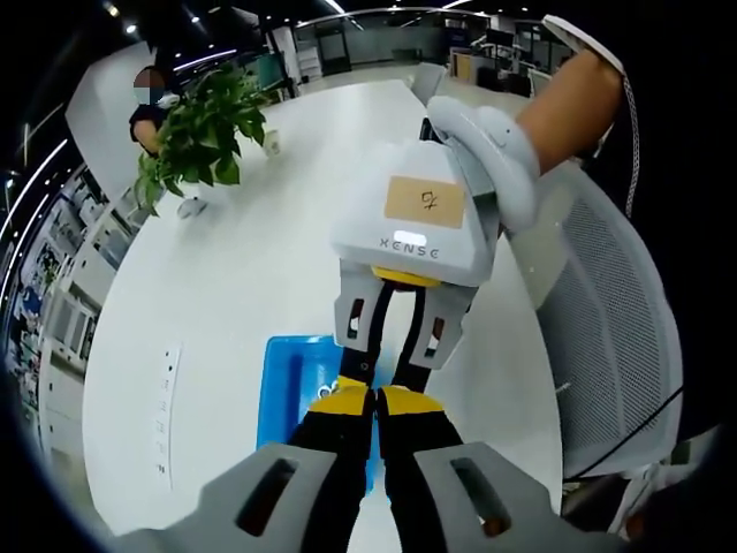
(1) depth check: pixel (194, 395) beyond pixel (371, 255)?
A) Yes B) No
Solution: A
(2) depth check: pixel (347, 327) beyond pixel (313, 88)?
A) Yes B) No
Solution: B
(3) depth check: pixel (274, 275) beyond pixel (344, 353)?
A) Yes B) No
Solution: A
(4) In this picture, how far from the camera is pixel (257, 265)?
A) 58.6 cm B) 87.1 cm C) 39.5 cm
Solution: C
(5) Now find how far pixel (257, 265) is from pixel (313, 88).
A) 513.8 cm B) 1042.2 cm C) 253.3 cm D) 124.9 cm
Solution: A
